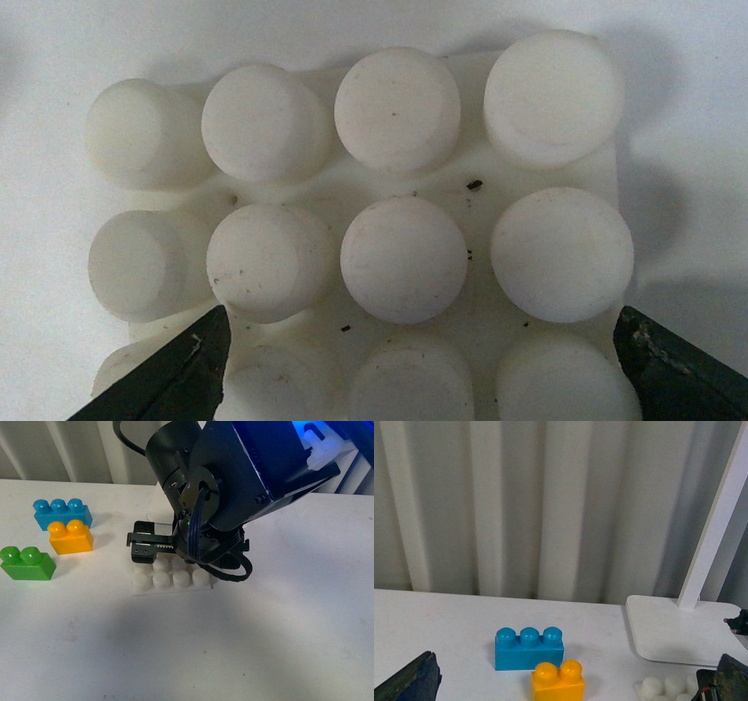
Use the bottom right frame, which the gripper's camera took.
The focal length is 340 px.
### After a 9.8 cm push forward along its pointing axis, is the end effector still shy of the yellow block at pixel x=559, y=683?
yes

